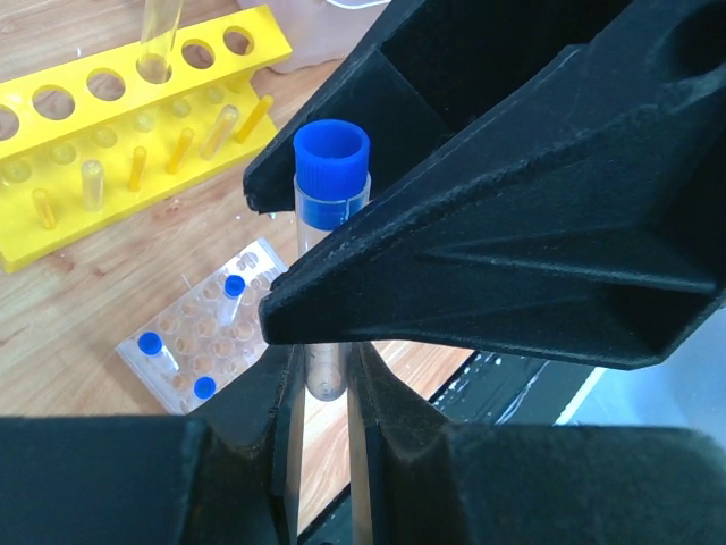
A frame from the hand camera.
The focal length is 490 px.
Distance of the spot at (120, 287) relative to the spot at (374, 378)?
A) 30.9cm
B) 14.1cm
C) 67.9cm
A
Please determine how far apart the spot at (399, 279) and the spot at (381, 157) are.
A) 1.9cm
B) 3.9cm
B
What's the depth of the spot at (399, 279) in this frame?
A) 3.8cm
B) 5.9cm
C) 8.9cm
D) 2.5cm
C
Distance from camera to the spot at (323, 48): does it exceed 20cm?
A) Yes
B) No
A
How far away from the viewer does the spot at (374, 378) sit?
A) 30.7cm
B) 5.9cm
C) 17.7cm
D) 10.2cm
D
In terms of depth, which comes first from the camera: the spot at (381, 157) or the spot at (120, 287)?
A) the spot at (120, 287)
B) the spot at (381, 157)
B
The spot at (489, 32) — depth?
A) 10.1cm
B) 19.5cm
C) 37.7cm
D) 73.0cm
A
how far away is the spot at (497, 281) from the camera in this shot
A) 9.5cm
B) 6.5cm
A
